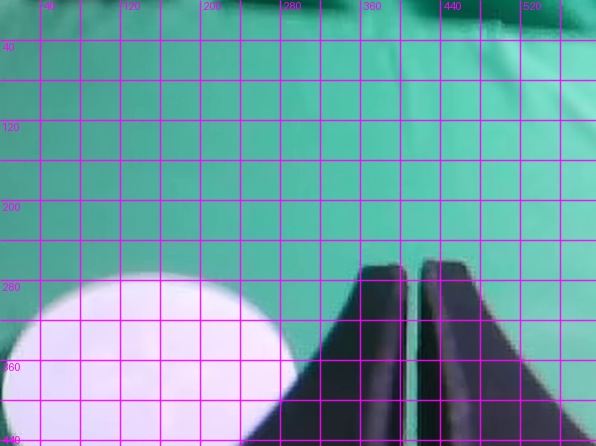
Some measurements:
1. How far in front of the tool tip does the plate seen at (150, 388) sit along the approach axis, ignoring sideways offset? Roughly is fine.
8 in.
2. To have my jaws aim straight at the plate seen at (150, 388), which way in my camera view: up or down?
Down.
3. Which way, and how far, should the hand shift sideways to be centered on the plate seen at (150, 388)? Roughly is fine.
4 in left.
